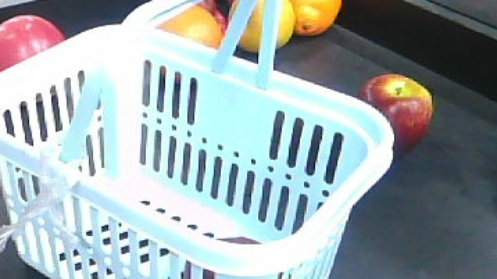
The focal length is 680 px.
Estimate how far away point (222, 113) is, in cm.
56.8
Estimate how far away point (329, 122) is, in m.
0.51
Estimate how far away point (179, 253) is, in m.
0.39
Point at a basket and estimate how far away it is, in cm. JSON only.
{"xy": [171, 168], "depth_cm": 64.5}
